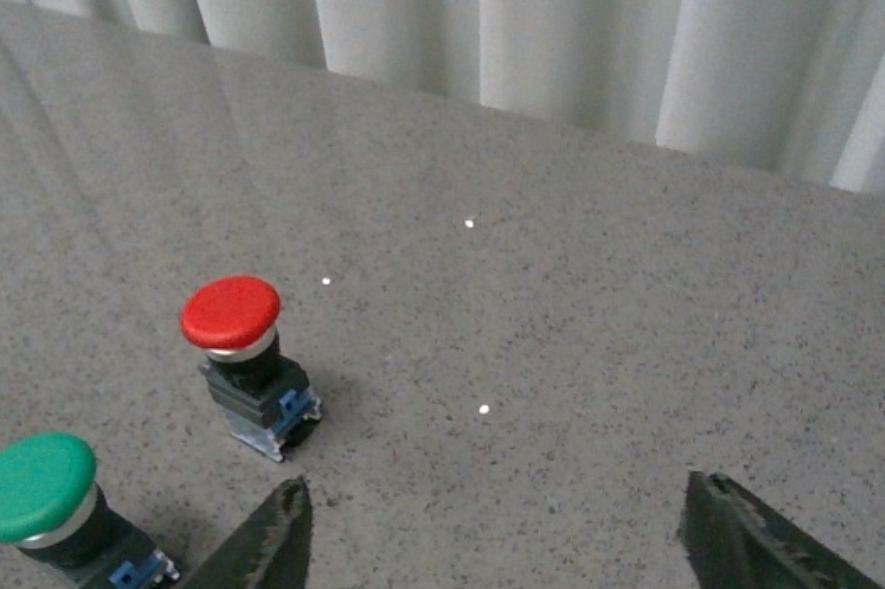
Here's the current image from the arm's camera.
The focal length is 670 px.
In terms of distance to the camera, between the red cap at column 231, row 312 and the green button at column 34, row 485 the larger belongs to the red cap.
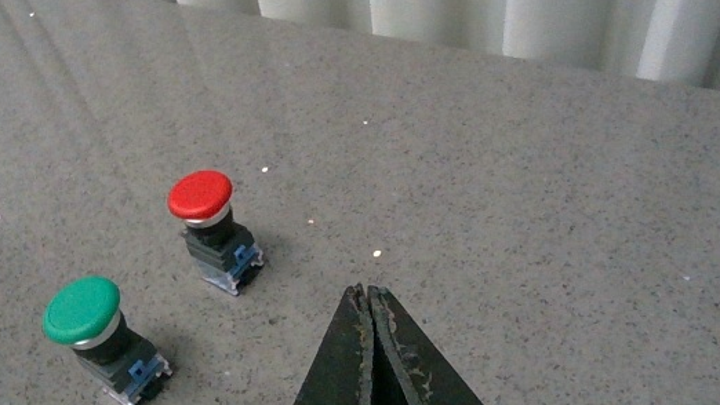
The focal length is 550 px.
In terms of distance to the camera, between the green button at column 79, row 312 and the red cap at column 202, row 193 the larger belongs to the red cap.
